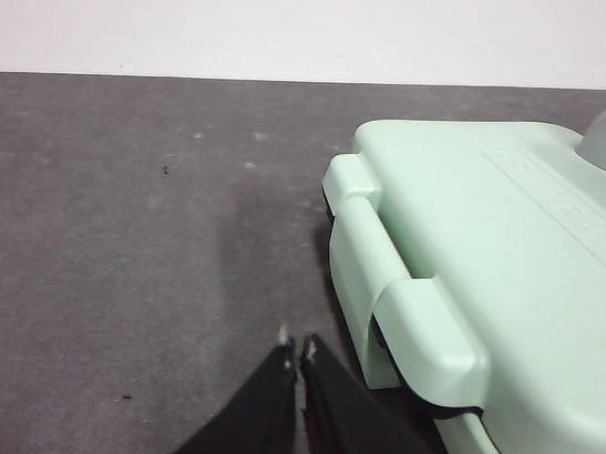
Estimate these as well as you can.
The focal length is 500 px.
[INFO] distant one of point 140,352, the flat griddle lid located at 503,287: point 140,352
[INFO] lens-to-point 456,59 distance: 0.729 m
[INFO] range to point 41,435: 0.222 m
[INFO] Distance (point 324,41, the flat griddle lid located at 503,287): 0.559 m
